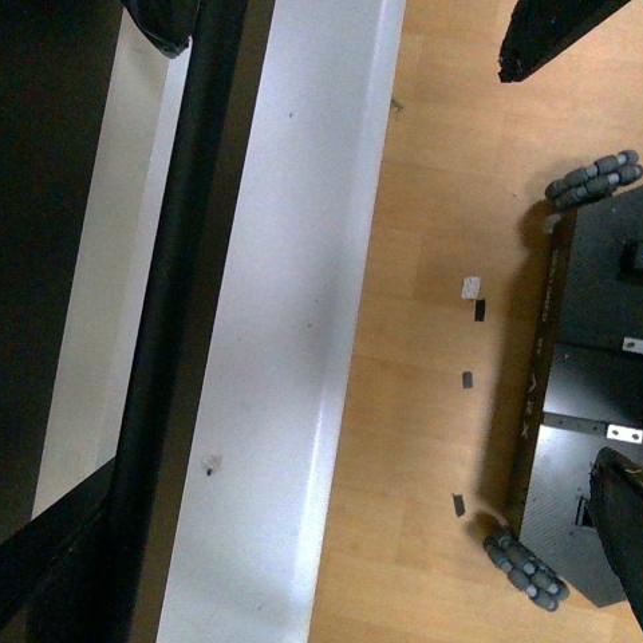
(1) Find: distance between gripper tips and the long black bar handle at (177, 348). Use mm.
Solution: 44
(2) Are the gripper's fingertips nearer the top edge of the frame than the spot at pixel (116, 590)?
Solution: yes
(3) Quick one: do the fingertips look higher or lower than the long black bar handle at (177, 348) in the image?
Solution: lower
